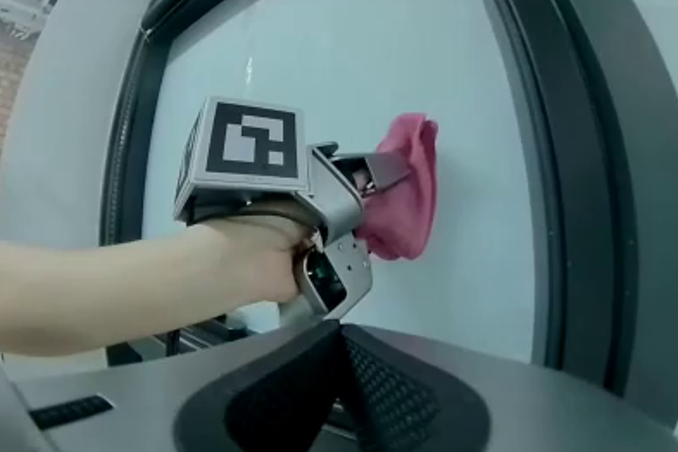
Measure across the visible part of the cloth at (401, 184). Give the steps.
True span ≈ 14.6 cm
Endpoints: (391, 258), (412, 112)
Span in the image = √((412 - 391)² + (258 - 112)²) = 148 px
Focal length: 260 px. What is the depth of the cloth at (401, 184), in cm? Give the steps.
Distance from the camera = focal length · true span / span in the image = 260 · 14.6 / 148 = 25.6 cm
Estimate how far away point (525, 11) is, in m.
0.167
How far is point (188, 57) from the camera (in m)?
0.588
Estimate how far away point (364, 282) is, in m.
0.176
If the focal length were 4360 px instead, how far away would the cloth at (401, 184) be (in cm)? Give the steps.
Distance from the camera = focal length · true span / span in the image = 4360 · 14.6 / 148 = 430.1 cm
